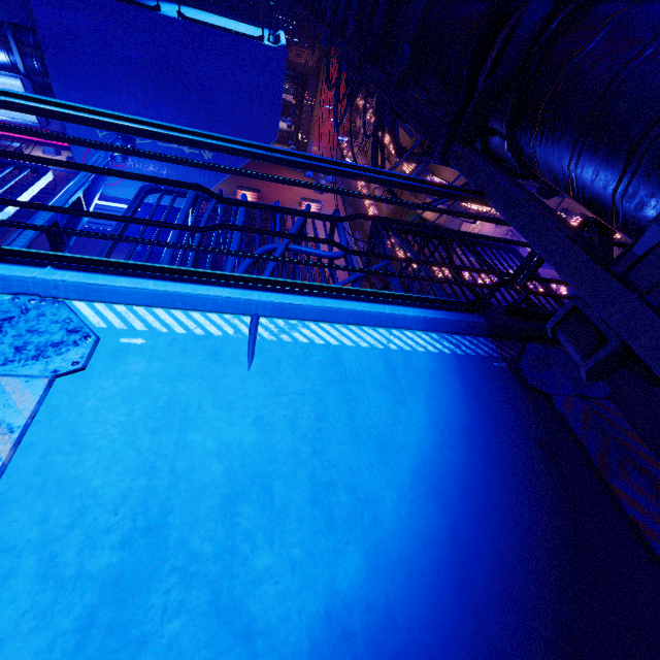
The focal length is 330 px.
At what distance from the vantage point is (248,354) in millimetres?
2809

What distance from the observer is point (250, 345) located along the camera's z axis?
2.87m

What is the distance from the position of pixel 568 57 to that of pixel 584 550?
11.7 feet

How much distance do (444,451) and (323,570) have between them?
1.26 metres

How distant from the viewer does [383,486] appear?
7.50ft

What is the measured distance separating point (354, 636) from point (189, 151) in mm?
14809

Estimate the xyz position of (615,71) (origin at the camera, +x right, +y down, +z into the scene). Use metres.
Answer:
(1.81, -1.64, 2.10)

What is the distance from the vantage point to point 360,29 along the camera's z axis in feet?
27.3

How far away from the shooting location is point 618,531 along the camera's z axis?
246cm

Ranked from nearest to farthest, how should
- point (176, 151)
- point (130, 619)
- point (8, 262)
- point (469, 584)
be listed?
point (130, 619) → point (469, 584) → point (8, 262) → point (176, 151)

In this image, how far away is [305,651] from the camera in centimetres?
162

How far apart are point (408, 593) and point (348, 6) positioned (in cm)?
1333

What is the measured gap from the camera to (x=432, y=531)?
215cm

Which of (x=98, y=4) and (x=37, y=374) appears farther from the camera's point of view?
(x=98, y=4)

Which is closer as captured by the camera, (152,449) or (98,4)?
(152,449)

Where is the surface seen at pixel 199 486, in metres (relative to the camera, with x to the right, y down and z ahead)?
(-0.80, 0.96, 2.02)

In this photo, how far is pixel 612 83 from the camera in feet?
6.93

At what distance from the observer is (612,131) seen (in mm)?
2086

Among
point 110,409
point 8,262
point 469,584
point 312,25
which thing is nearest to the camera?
point 469,584

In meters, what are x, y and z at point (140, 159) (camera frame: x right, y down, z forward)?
(-7.23, -6.52, 12.60)

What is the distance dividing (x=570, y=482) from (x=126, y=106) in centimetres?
1538

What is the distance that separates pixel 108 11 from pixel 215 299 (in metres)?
12.6

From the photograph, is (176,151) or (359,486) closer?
(359,486)
